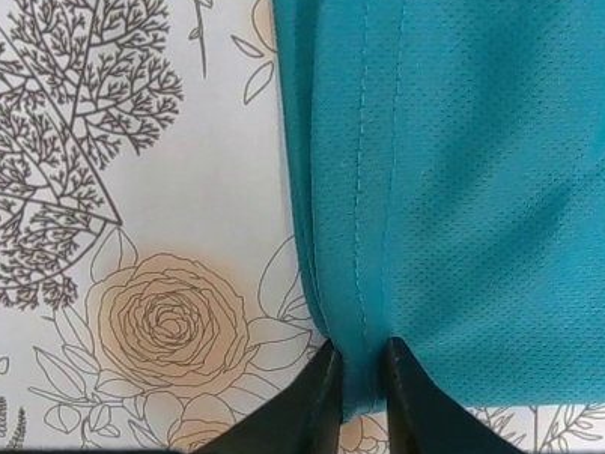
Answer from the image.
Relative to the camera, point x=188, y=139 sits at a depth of 0.14 m.
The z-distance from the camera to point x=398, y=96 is 0.13 m.
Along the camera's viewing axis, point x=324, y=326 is 0.15 m out.
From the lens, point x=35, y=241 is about 0.15 m away.
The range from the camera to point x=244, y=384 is 0.16 m.
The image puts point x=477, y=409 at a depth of 0.15 m.
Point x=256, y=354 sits 0.15 m from the camera.
